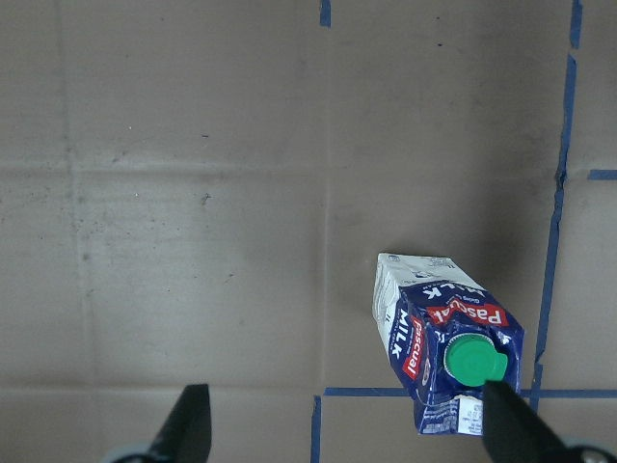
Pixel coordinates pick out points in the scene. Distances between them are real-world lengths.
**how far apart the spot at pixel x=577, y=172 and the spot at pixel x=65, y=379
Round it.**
Just about 57 centimeters.

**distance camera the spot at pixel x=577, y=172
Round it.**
Around 44 centimeters.

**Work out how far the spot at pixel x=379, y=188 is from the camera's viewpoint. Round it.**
44 centimeters from the camera.

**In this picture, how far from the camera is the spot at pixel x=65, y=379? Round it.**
48 centimeters.

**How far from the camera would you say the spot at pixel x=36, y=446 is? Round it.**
It's 50 centimeters away.

